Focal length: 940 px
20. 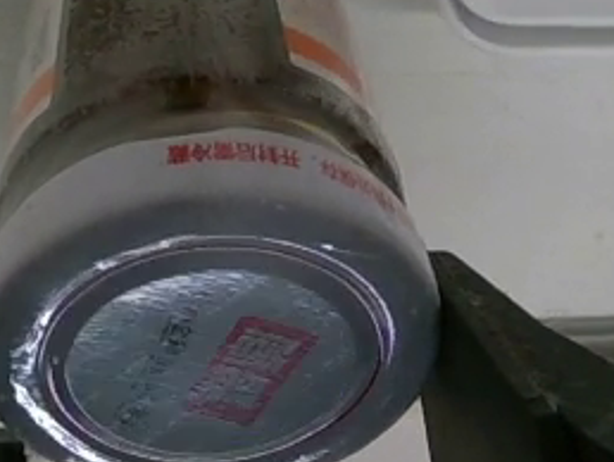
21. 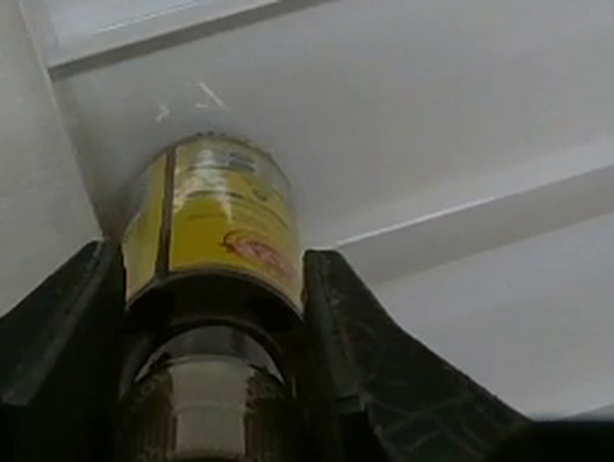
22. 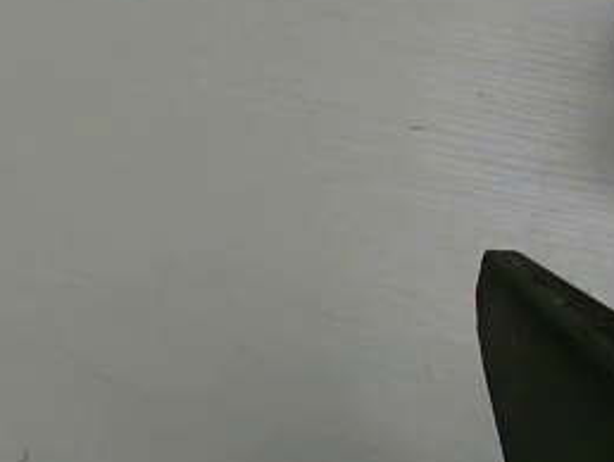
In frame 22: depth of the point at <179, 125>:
14.2 inches.
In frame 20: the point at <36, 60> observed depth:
5.7 inches.
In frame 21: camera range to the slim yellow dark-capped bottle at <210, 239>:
6.5 inches.
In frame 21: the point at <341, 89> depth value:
10.3 inches.
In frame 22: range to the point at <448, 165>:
13.2 inches.
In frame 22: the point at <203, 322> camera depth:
13.6 inches.
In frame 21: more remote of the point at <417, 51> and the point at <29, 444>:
The point at <417, 51>.
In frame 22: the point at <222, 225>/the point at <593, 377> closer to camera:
The point at <593, 377>.
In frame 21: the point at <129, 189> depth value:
10.1 inches.
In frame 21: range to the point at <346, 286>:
4.9 inches.
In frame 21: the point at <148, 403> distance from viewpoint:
4.6 inches.
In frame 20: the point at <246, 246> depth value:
4.4 inches.
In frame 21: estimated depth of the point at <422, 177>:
10.8 inches.
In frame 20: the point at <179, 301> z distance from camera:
4.5 inches.
